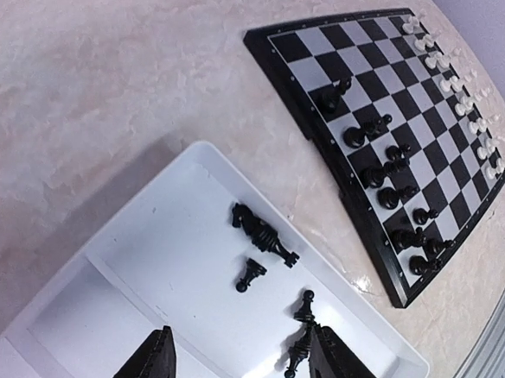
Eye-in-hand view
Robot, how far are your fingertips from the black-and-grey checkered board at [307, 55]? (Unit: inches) 9.7 inches.
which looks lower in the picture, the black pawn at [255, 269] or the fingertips The fingertips.
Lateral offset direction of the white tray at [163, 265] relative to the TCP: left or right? Left.
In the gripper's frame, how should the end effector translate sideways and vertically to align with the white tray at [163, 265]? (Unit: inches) Left: 2.0 inches / down: 1.8 inches.
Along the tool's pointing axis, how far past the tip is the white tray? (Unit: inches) 3.8 inches.
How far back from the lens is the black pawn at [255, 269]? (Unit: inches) 8.1 inches.
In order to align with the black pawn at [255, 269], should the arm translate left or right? Right.
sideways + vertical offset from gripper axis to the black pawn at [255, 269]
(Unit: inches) Right: 0.4 inches / down: 2.0 inches.
